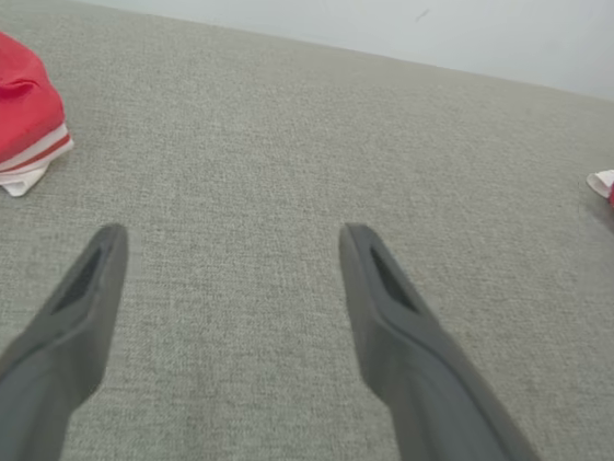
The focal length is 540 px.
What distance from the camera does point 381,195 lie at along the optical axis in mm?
274

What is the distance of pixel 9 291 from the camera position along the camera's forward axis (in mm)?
174

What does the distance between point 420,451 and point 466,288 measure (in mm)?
181

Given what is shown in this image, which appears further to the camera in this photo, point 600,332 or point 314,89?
point 314,89

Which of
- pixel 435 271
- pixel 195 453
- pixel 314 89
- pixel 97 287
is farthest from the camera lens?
pixel 314 89

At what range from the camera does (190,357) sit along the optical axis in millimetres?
182

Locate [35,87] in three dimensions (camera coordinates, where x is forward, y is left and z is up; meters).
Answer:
(0.193, 0.106, 0.056)

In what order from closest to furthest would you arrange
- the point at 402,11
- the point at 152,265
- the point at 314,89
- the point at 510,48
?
1. the point at 152,265
2. the point at 314,89
3. the point at 402,11
4. the point at 510,48

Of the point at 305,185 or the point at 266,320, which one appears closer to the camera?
the point at 266,320

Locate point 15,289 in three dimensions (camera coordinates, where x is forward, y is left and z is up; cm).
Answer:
(17.5, 10.1, -2.1)

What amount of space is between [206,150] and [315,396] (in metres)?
0.127

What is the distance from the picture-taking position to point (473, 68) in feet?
2.239

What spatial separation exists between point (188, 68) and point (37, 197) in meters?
0.148

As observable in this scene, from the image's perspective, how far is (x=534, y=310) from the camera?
0.823 ft

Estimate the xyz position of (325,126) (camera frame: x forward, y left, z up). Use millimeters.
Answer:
(308, -10, 59)

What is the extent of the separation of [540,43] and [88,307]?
28.26 inches

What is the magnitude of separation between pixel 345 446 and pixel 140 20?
31.5 centimetres

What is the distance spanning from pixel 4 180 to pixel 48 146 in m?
0.021

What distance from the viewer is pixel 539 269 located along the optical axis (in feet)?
0.894

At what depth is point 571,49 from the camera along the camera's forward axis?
0.693 meters

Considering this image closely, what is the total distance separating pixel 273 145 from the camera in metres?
0.277

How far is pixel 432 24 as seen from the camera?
631 millimetres

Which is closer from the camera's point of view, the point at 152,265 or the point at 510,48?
the point at 152,265
